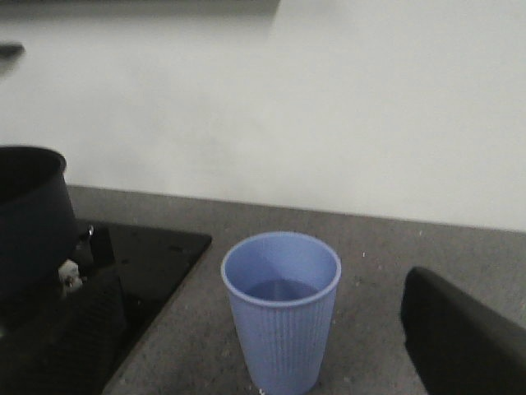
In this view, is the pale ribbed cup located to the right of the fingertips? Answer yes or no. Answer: Yes.
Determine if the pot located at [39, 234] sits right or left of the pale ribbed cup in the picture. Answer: Left.
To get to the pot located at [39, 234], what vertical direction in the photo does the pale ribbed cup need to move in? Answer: Up.
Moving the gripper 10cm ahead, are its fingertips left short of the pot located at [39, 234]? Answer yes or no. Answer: Yes.
